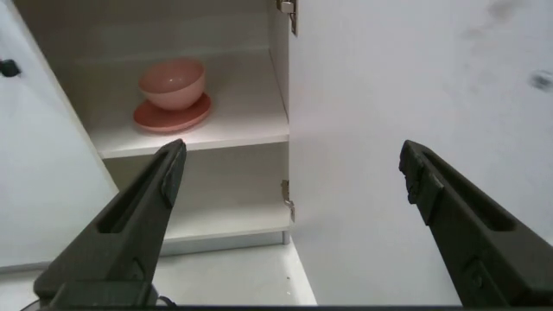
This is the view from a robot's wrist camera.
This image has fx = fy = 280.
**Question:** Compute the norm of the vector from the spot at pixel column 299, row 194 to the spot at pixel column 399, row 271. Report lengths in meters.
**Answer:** 0.300 meters

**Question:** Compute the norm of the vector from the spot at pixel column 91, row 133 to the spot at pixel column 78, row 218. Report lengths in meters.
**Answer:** 0.195 meters

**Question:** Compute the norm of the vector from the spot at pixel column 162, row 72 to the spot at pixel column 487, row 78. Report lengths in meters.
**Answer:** 0.632 meters

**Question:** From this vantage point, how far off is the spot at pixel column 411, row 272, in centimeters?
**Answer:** 25.5 centimeters

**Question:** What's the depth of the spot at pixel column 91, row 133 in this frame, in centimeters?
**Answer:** 58.6 centimeters

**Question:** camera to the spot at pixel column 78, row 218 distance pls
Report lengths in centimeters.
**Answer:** 61.8 centimeters

